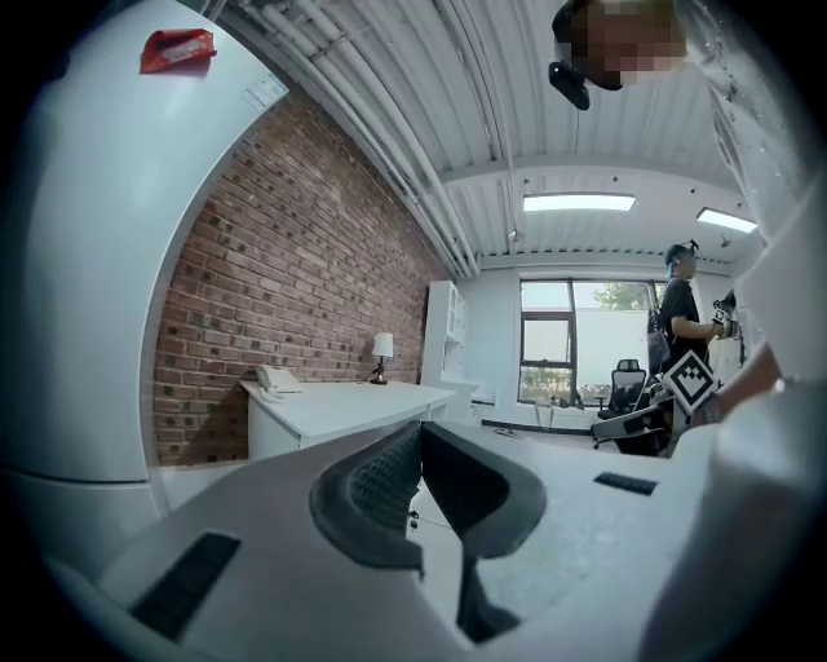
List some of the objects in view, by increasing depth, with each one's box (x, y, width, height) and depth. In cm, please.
white telephone: [256, 365, 46, 33]; 64.3 cm
white table lamp: [371, 332, 23, 53]; 139.9 cm
white cabinet: [421, 281, 60, 143]; 211.5 cm

